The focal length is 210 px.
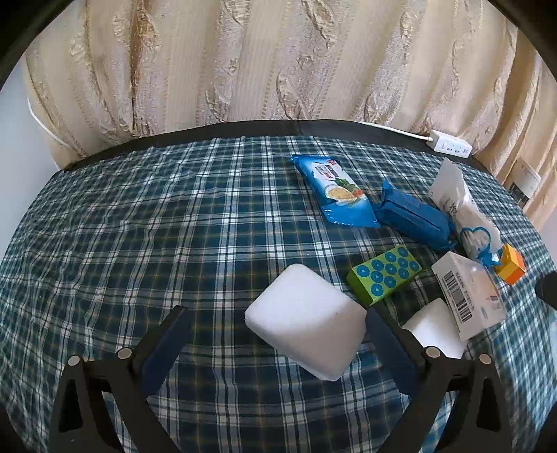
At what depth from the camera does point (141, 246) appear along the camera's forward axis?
0.163 meters

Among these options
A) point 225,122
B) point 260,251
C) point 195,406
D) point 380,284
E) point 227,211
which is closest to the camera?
point 195,406

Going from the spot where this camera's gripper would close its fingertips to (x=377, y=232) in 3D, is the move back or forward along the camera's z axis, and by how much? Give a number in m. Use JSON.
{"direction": "forward", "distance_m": 0.055}

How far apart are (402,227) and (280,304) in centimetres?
14.5

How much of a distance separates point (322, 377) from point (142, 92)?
0.438 metres

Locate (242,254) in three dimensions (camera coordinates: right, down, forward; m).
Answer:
(-0.030, 0.008, 0.165)

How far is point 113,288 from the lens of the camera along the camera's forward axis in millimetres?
135

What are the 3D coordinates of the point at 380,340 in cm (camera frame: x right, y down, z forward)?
(4.9, 4.7, 8.9)

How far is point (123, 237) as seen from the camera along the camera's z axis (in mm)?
169

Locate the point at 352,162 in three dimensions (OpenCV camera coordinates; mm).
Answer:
(99, -113, 267)

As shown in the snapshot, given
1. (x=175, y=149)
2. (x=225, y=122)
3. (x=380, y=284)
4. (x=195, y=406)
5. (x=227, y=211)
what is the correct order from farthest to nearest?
(x=225, y=122)
(x=175, y=149)
(x=227, y=211)
(x=380, y=284)
(x=195, y=406)

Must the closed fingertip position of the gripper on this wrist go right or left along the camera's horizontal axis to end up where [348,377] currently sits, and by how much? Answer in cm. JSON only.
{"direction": "right", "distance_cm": 4.2}

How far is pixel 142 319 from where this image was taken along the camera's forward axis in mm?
124

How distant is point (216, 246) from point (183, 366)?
3.76 inches

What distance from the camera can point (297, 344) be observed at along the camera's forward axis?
98 millimetres

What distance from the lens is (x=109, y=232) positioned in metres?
0.172

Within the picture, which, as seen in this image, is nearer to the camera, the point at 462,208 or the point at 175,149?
the point at 462,208

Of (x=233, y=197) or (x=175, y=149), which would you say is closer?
(x=233, y=197)

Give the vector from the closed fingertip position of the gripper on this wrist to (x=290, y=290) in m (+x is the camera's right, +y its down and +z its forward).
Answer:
(0.006, -0.010, -0.014)

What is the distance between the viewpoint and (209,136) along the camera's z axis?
30.2 cm

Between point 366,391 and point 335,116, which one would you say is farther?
point 335,116

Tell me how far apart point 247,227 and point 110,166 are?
11.12 inches

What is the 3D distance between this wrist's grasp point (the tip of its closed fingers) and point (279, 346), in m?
0.034

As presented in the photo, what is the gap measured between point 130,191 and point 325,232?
0.235 meters

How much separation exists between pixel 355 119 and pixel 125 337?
47.4 cm

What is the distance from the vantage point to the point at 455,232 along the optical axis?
6.98 inches

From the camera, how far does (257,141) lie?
290 millimetres
